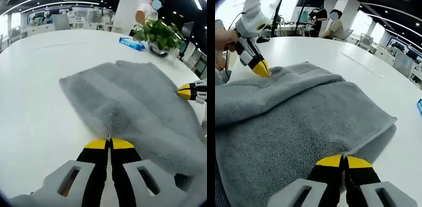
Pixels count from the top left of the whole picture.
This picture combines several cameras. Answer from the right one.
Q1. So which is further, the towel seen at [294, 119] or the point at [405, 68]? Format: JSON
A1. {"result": "point at [405, 68]"}

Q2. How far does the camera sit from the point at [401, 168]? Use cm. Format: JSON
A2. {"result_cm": 11.1}

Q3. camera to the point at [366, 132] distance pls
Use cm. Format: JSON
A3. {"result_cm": 13.2}

